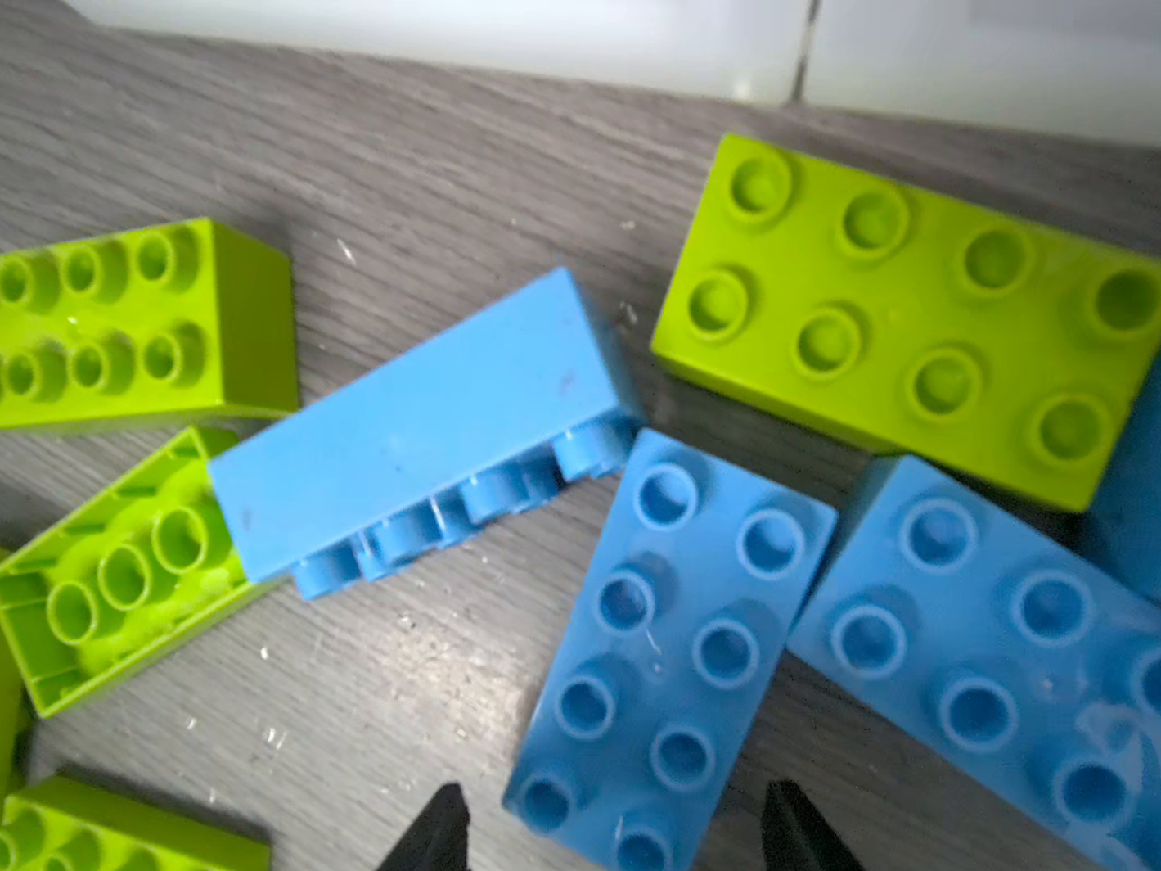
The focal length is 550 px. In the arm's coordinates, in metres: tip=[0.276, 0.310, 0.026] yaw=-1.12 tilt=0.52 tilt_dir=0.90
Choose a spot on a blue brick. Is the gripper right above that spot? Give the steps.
Blue brick: pixel (1115, 724)
Going straight down, the gripper lands at: (615, 808)
Gap right in the image ≈ 0.069 m
Gap up in the image ≈ 0.022 m
Image right, in the arm's axes = (cos(yaw), sin(yaw)) = (cos(-1.12), sin(-1.12)) = (0.436, -0.900)
Image up, in the arm's axes = (-sin(yaw), cos(yaw)) = (0.900, 0.436)
Move = gap right * image right + gap up * image up = 0.069 * (0.436, -0.900) + 0.022 * (0.900, 0.436) = (0.050, -0.053) m
New position = tip + move = (0.276, 0.310) + (0.050, -0.053) = (0.326, 0.257) m
Length of the move = sqrt(0.050^2 + (-0.053)^2) = 0.073 m
Lined up (within 0.02 m)? 0.073 >= 0.02, so no
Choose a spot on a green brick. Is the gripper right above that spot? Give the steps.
Green brick: pixel (133, 329)
Going straight down, the gripper lands at: (615, 808)
Gap right in the image ≈ -0.088 m
Gap up in the image ≈ 0.079 m
Image right, in the arm's axes = (cos(yaw), sin(yaw)) = (cos(-1.12), sin(-1.12)) = (0.436, -0.900)
Image up, in the arm's axes = (-sin(yaw), cos(yaw)) = (0.900, 0.436)
Move = gap right * image right + gap up * image up = -0.088 * (0.436, -0.900) + 0.079 * (0.900, 0.436) = (0.033, 0.114) m
New position = tip + move = (0.276, 0.310) + (0.033, 0.114) = (0.309, 0.424) m
Length of the move = sqrt(0.033^2 + 0.114^2) = 0.119 m
Lined up (within 0.02 m)? 0.119 >= 0.02, so no
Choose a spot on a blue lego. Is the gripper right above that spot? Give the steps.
Blue lego: pixel (450, 441)
Going straight down, the gripper lands at: (615, 808)
Gap right in the image ≈ -0.019 m
Gap up in the image ≈ 0.057 m
Image right, in the arm's axes = (cos(yaw), sin(yaw)) = (cos(-1.12), sin(-1.12)) = (0.436, -0.900)
Image up, in the arm's axes = (-sin(yaw), cos(yaw)) = (0.900, 0.436)
Move = gap right * image right + gap up * image up = -0.019 * (0.436, -0.900) + 0.057 * (0.900, 0.436) = (0.043, 0.042) m
New position = tip + move = (0.276, 0.310) + (0.043, 0.042) = (0.319, 0.352) m
Length of the move = sqrt(0.043^2 + 0.042^2) = 0.060 m
Lined up (within 0.02 m)? 0.060 >= 0.02, so no
